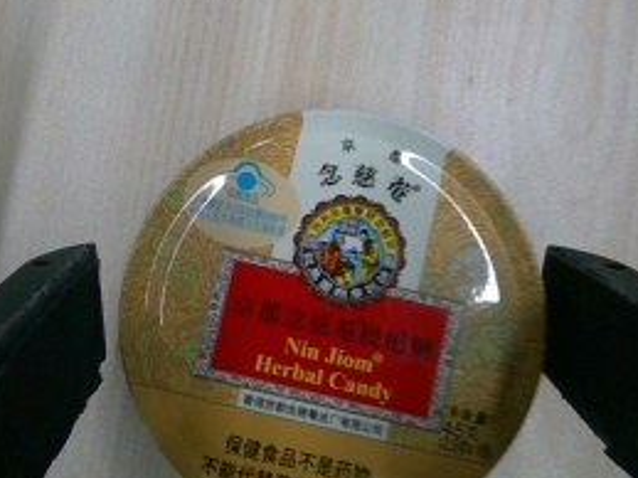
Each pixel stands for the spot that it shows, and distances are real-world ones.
The estimated distance from the spot at (294,287) to the spot at (129,319) is 2.7cm.
The candy tin at (333,319) lies at a distance from the spot at (442,242) of about 2.2cm.
Of the spot at (442,242) and the spot at (119,153), the shallower in depth is the spot at (442,242).
Taking depth into account, the spot at (119,153) and the spot at (587,176) are 9.9cm apart.
The spot at (294,287) lies at roughly 8.7cm from the camera.
Going straight from the spot at (469,210) to the spot at (188,459) covers 6.1cm.
Comparing how far the spot at (587,176) and the candy tin at (333,319) are from the camera, the farther is the spot at (587,176).
The distance between the camera and the spot at (188,459) comes out to 8.4cm.
